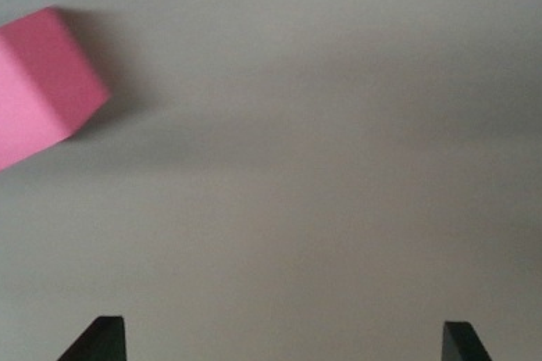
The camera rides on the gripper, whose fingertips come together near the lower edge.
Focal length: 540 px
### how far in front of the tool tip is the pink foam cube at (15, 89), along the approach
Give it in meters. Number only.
0.096

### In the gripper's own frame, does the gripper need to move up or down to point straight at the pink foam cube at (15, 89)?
up

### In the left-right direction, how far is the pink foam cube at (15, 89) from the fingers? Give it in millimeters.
left 133

